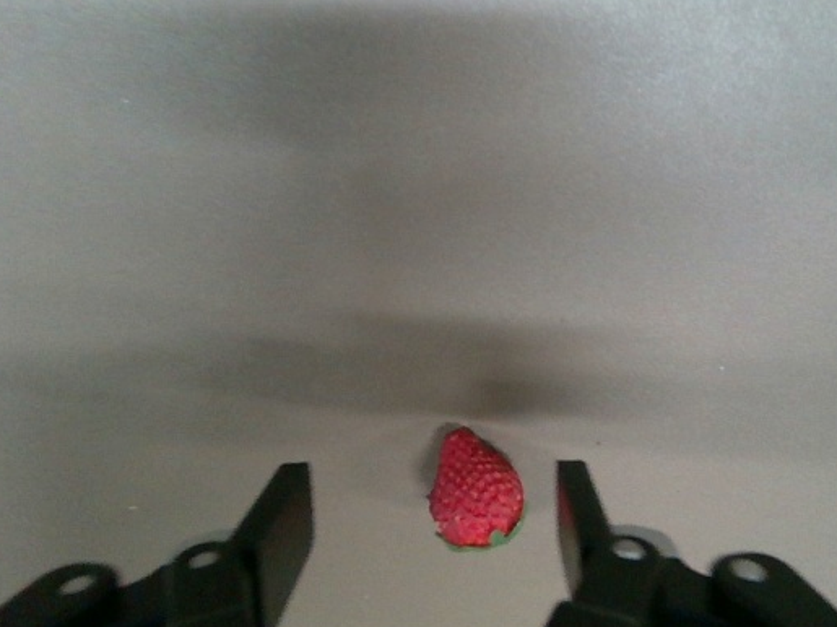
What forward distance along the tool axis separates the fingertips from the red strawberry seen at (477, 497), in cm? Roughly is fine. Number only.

3

